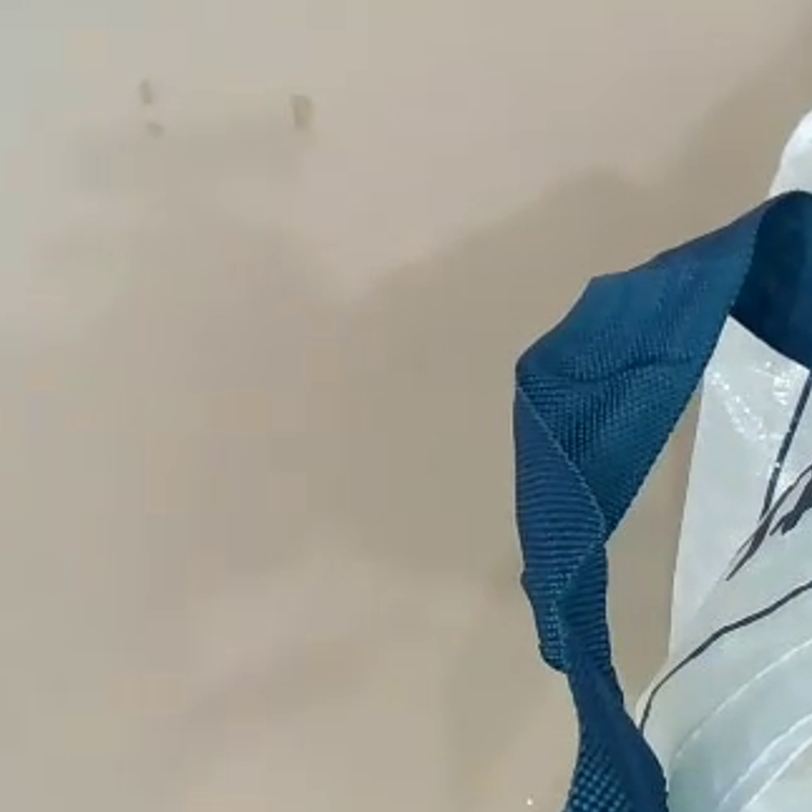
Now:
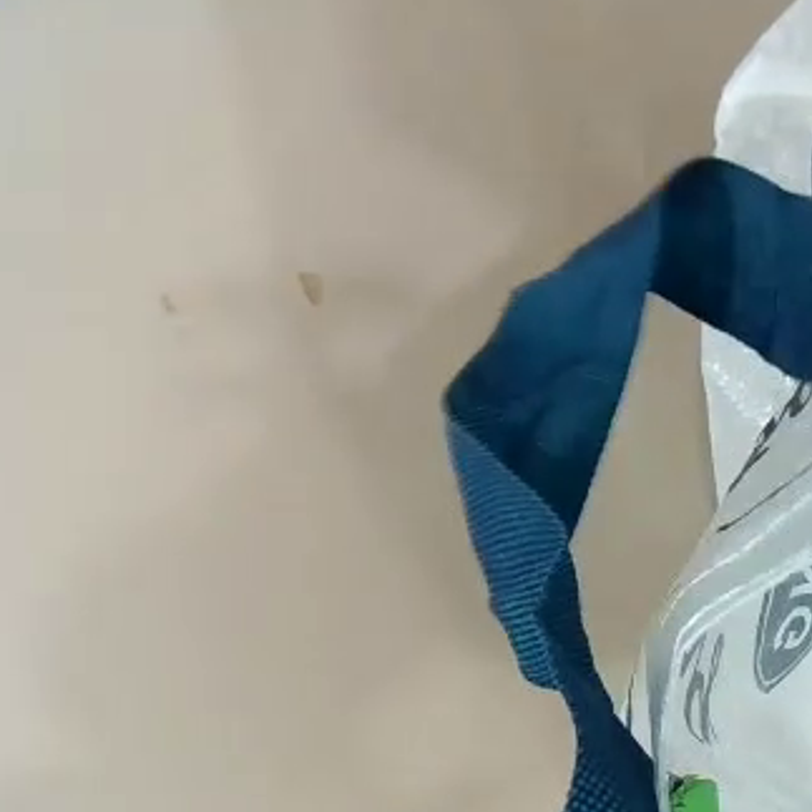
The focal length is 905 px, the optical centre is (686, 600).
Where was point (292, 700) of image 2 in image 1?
[177, 576]
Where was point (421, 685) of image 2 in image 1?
[314, 586]
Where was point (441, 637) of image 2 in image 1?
[346, 540]
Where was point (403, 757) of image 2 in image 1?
[279, 659]
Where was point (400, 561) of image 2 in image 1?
[323, 453]
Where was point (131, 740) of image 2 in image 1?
out of view
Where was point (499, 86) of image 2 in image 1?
out of view
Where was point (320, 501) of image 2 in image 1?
[255, 372]
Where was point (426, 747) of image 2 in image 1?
[305, 653]
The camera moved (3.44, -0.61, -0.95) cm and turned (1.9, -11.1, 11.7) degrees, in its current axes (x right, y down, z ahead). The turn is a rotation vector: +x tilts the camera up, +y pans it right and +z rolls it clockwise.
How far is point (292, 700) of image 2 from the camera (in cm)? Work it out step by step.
Match in image 1: (177, 576)
Lens distortion: too large to triangulate
Depth ≈ 35.3 cm
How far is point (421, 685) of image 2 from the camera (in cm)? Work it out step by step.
Match in image 1: (314, 586)
Lens distortion: too large to triangulate
Depth ≈ 36.3 cm
